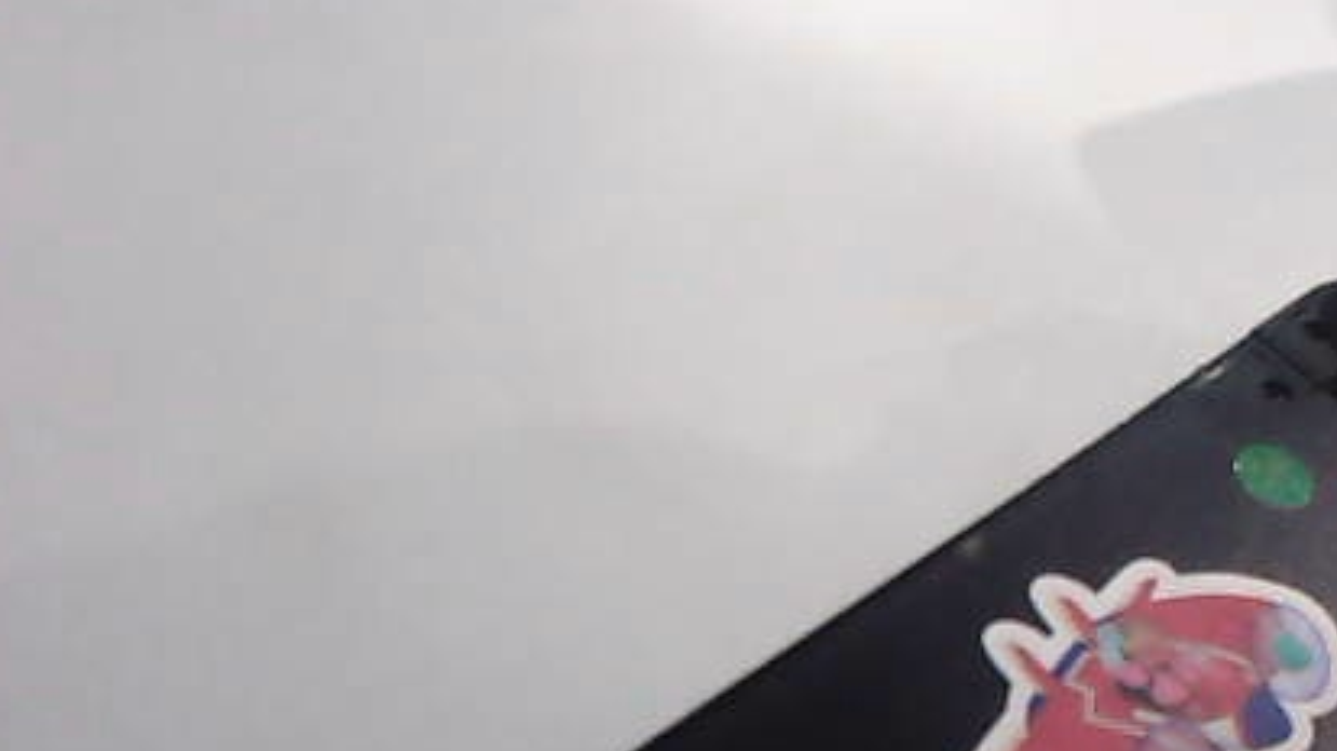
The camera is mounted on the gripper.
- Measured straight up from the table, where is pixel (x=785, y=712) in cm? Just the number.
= 2.9
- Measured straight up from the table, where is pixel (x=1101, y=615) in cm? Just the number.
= 2.8
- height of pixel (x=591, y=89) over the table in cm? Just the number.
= 0.0
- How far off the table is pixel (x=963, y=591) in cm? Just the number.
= 2.8
